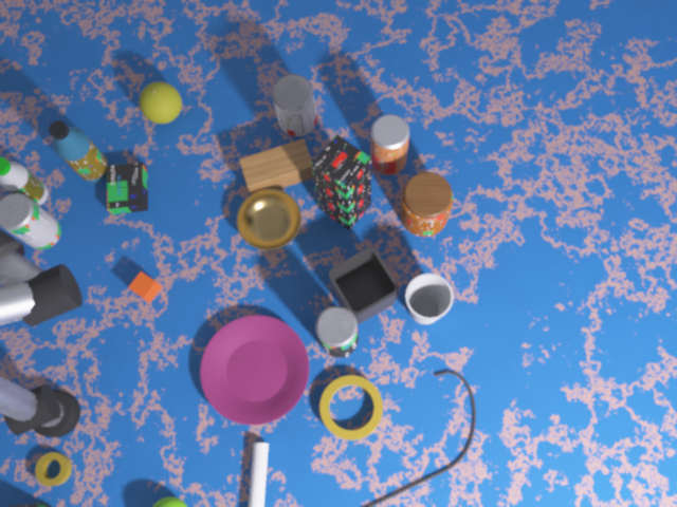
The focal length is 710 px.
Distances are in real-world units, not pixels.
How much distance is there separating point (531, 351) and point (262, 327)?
46.4cm

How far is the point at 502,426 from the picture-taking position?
118.4 cm

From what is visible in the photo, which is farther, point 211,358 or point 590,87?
point 590,87

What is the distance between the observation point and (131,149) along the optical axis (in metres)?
1.362

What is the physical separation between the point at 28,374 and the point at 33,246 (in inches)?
9.04

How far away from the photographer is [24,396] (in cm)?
106.3

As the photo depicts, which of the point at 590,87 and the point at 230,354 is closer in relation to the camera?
the point at 230,354

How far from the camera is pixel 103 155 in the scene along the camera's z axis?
1324 mm

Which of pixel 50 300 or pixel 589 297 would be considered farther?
pixel 589 297

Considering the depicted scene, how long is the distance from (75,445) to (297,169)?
60.9 cm

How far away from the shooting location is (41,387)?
1113 millimetres

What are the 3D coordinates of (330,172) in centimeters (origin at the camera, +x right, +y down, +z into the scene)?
(-1.2, -12.6, 110.8)

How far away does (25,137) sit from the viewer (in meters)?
1.379

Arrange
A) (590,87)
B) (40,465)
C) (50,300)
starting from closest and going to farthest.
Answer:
1. (50,300)
2. (40,465)
3. (590,87)

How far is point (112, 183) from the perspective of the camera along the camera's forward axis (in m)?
1.313

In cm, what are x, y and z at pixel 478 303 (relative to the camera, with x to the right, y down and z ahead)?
(24.6, 8.8, 124.6)

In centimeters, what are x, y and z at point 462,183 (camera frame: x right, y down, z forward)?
(23.0, -13.0, 131.3)

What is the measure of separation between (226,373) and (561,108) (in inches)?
31.17

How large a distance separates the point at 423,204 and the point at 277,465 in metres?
0.499

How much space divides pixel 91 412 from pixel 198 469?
21.2cm

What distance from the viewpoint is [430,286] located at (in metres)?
1.208

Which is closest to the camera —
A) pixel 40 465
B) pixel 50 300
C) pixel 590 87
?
pixel 50 300

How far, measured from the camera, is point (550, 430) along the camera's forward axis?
1.179m
